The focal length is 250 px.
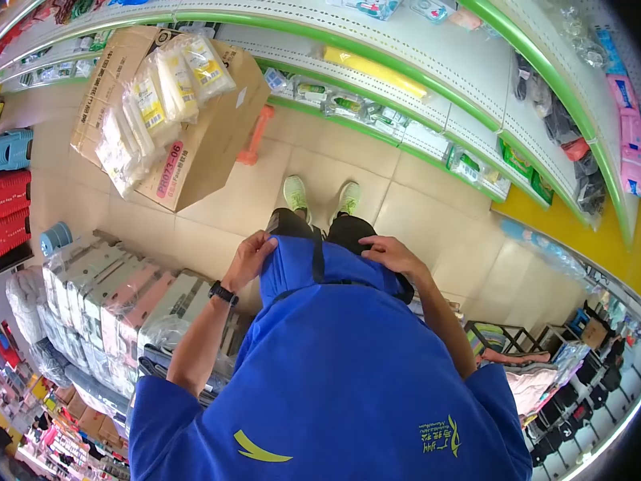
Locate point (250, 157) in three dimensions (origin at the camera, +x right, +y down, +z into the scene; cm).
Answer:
(-35.8, -42.8, 119.3)

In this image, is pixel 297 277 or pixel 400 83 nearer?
pixel 297 277

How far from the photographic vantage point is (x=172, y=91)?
1.139ft

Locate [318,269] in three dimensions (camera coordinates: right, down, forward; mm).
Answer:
(-3, 50, 427)

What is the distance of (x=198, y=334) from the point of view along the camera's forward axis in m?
0.376

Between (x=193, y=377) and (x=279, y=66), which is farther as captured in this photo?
(x=279, y=66)

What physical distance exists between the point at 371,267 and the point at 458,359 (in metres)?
0.260

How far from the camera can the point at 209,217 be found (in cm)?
149.3

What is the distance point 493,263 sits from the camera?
1.842 metres

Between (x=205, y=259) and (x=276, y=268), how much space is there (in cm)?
119.4

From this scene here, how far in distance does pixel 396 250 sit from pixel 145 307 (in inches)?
52.71

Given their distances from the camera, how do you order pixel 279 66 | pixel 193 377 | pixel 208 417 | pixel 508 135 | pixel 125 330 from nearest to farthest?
pixel 208 417
pixel 193 377
pixel 508 135
pixel 279 66
pixel 125 330

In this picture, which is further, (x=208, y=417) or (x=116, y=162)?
(x=116, y=162)

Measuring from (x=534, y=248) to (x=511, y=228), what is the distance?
26.0cm

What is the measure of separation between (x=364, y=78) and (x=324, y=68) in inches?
5.76

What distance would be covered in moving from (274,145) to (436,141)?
932mm

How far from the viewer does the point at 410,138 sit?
1203 mm

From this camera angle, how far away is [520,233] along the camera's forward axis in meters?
1.345

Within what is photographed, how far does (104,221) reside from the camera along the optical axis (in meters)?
1.387

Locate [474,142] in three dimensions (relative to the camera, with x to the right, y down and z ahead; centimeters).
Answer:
(65.6, -40.4, 83.3)

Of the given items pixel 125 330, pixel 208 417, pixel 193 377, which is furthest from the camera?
pixel 125 330

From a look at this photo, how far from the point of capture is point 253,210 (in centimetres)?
147.7

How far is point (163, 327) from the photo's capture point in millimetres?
965
